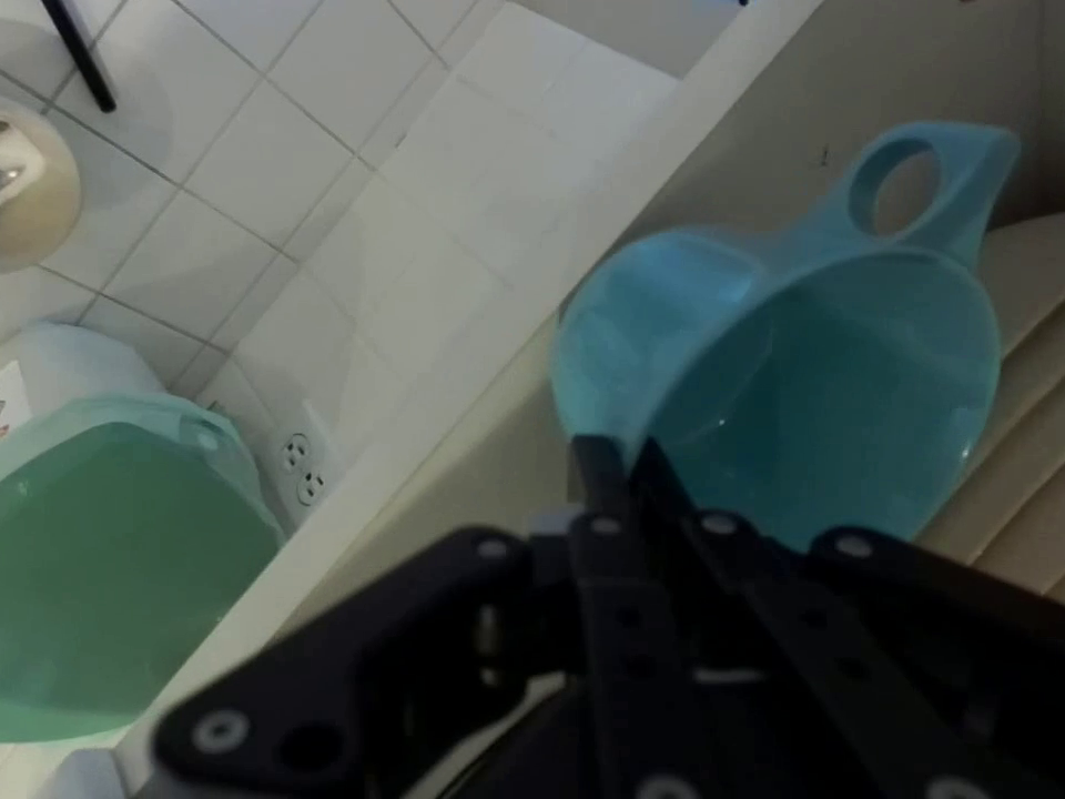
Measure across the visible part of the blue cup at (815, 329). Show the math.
Real size ≈ 9.7 cm
Edge pixels: (569, 306), (1000, 347)
Size in the image = √((1000 − 569)² + (347 − 306)²) = 433 px
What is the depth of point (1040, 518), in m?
0.22
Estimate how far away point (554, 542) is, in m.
0.13
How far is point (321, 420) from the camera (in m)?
0.70
